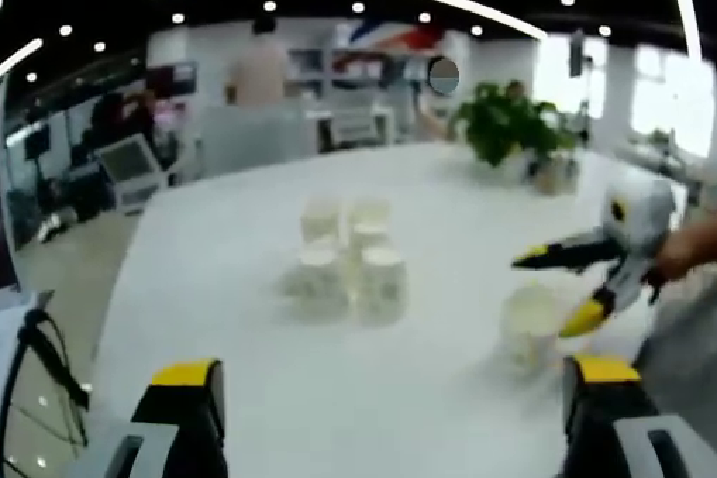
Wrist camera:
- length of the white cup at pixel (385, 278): 9.8 cm
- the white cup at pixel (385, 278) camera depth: 34.4 cm
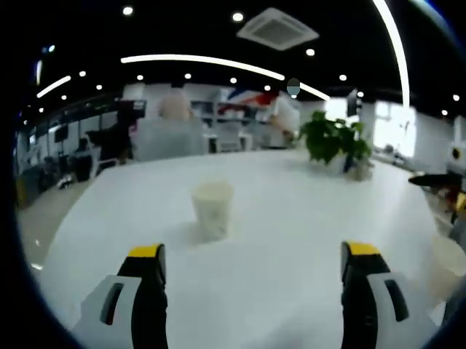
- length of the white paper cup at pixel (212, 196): 9.9 cm
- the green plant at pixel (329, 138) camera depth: 58.3 cm
